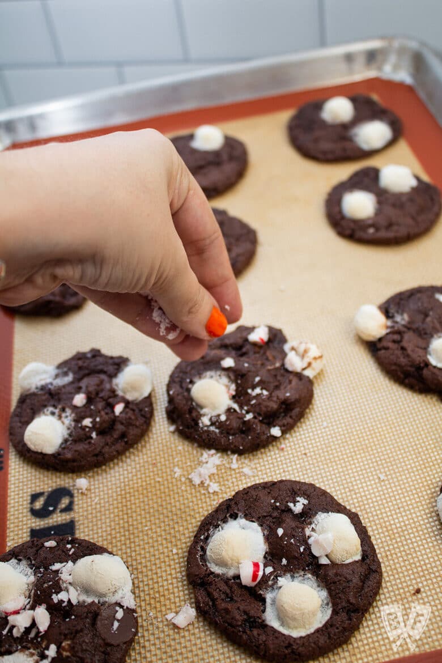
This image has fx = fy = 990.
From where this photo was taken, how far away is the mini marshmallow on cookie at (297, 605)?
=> About 33.7 centimeters
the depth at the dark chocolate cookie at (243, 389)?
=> About 40.8 centimeters
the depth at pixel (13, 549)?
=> About 36.9 centimeters
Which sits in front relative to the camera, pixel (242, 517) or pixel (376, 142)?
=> Pixel (242, 517)
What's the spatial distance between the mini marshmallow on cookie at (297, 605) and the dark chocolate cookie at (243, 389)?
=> About 10.1 centimeters
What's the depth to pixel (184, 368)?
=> About 42.2 centimeters
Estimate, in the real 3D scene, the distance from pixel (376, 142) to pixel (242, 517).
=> About 23.2 centimeters
